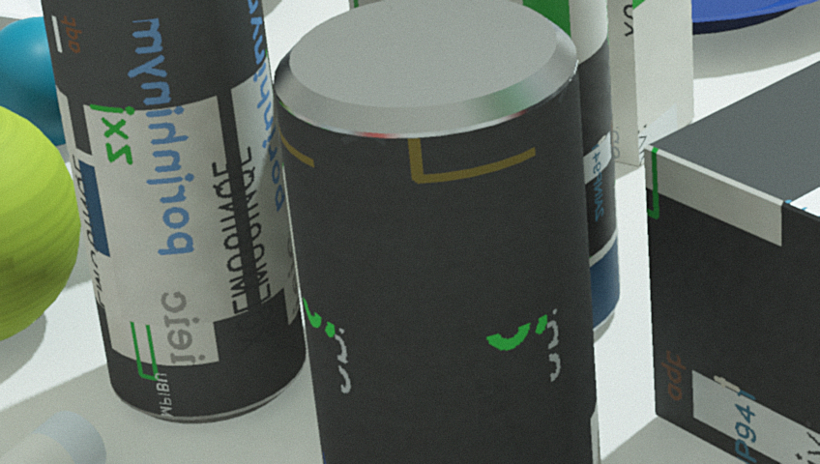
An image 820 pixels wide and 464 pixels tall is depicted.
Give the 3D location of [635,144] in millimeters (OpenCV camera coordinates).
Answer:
(69, -27, 682)

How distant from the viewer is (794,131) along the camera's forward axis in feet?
1.735

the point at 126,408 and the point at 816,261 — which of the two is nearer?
the point at 816,261

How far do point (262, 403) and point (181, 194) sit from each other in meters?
0.067

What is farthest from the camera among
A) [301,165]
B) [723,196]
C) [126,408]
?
[126,408]

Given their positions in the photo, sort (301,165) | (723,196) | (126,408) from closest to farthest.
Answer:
1. (301,165)
2. (723,196)
3. (126,408)

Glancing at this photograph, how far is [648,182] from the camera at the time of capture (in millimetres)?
534

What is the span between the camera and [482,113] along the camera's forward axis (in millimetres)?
458

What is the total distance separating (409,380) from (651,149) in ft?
0.289

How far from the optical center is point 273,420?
0.582 m

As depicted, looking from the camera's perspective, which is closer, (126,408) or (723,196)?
(723,196)

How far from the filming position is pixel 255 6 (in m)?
0.545

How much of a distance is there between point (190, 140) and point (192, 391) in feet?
0.234

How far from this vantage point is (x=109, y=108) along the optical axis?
21.14 inches

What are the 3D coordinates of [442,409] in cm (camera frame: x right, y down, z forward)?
(0.7, 3.9, 48.9)

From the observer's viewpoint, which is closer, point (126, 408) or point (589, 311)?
point (589, 311)

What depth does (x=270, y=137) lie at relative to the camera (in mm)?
560

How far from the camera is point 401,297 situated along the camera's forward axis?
476mm

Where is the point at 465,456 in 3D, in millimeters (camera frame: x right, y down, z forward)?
(12, 50, 495)

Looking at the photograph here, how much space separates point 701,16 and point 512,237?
1.039ft

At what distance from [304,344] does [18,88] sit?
0.544 ft

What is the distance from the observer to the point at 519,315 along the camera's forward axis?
48.2 cm

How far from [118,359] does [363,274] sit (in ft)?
0.409
